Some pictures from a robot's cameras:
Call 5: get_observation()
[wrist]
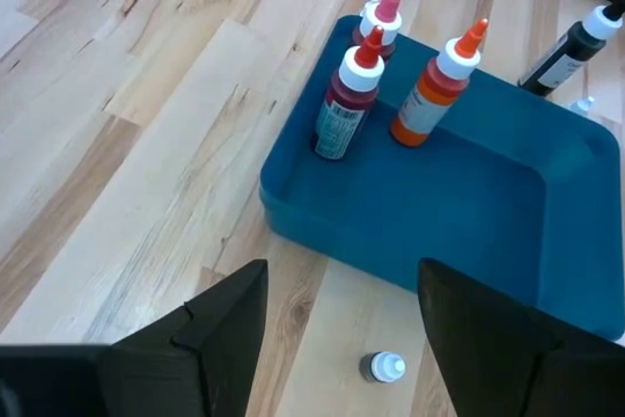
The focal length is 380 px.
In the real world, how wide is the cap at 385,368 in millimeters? 22 millimetres.
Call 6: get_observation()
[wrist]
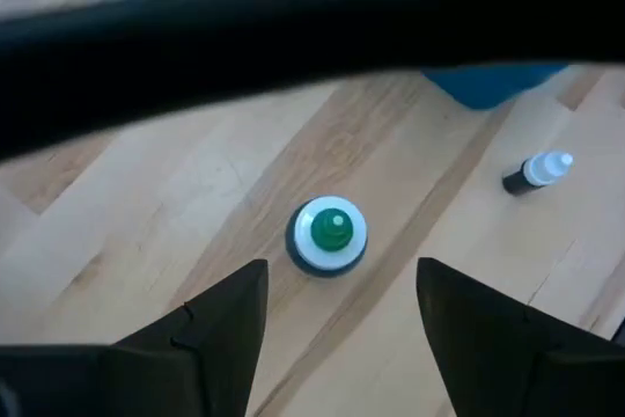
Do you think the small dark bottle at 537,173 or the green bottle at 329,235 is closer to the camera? The green bottle.
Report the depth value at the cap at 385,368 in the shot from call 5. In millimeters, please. 228 millimetres.
